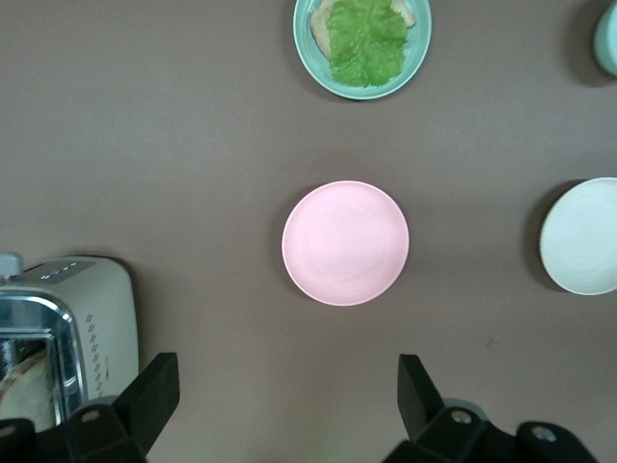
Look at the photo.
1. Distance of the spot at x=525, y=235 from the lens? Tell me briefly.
The camera depth at the spot at x=525, y=235 is 24.7 in.
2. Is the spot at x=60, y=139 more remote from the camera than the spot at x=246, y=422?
no
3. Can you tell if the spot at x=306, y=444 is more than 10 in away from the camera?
yes
